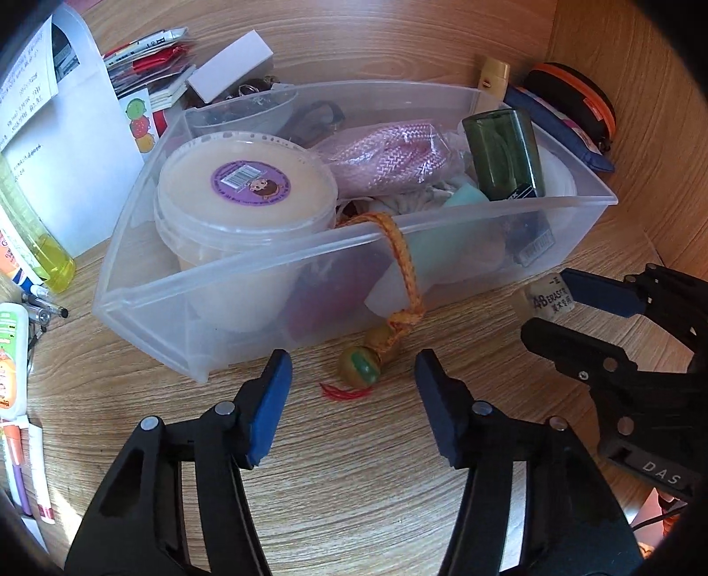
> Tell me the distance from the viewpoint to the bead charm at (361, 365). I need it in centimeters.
11.2 centimeters.
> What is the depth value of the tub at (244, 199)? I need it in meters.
0.078 meters.
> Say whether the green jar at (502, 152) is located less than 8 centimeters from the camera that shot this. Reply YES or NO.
NO.
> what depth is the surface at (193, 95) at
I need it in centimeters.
16.4 centimeters.
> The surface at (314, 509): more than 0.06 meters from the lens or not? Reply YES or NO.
YES.
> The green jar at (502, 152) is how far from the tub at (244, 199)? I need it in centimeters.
12.6 centimeters.
